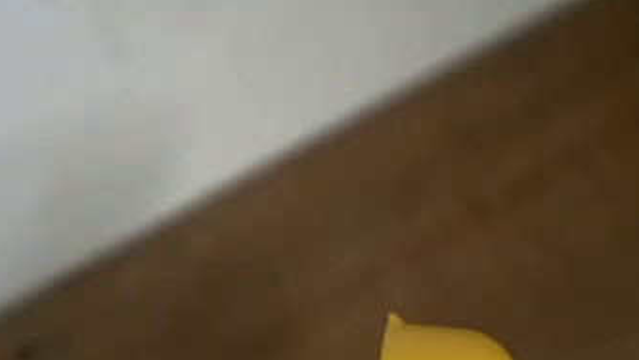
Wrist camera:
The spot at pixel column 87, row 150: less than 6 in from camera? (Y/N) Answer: N.
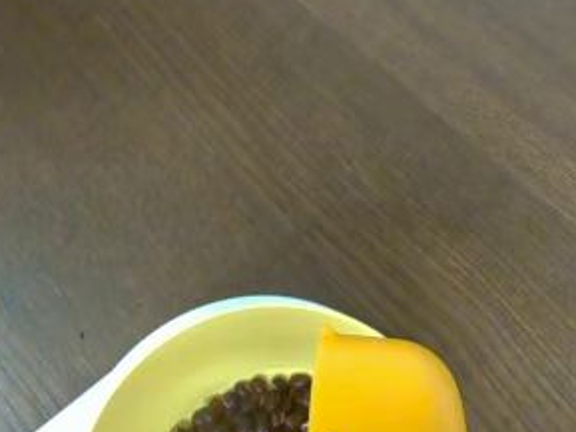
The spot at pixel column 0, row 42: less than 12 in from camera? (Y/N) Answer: N.
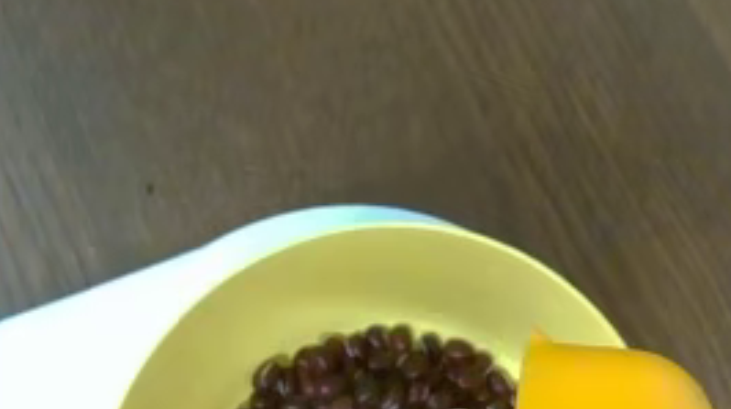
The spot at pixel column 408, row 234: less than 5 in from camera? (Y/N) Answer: N.
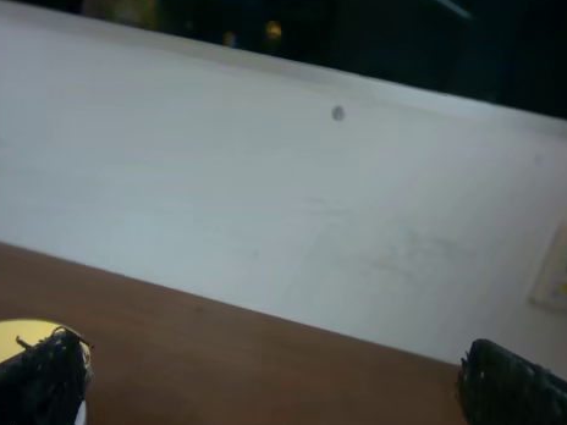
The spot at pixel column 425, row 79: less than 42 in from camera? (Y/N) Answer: Y.
